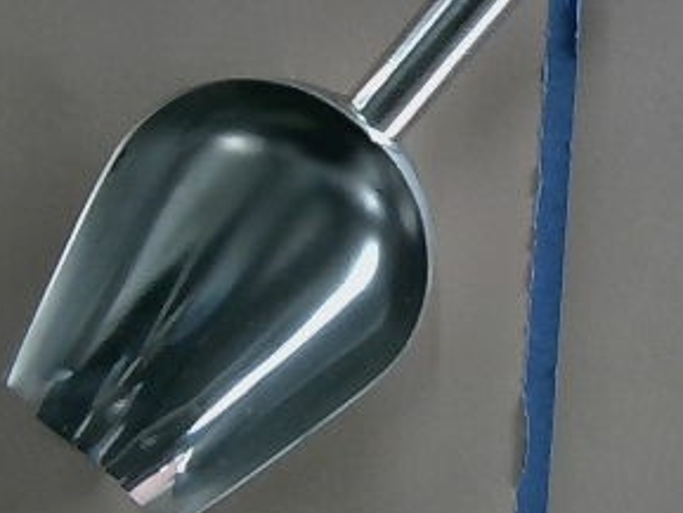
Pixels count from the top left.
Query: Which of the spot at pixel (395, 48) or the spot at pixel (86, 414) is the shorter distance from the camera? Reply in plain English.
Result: Of the spot at pixel (395, 48) and the spot at pixel (86, 414), nearest the camera position is the spot at pixel (395, 48).
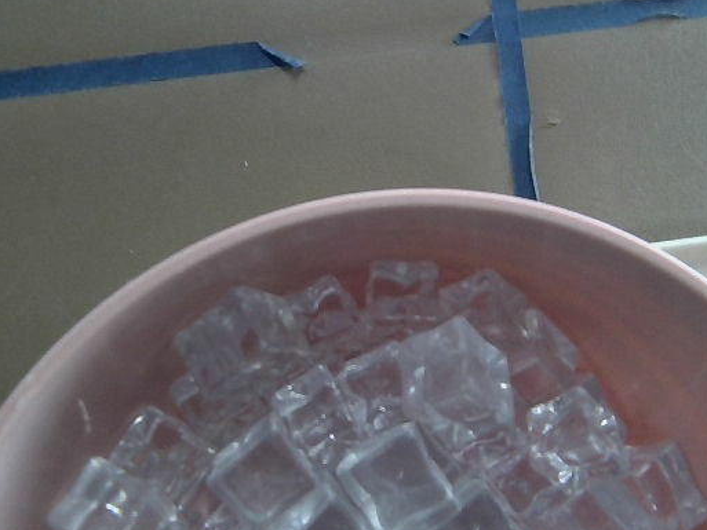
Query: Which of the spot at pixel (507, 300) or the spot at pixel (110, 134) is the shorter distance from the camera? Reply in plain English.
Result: Of the spot at pixel (507, 300) and the spot at pixel (110, 134), nearest the camera position is the spot at pixel (507, 300).
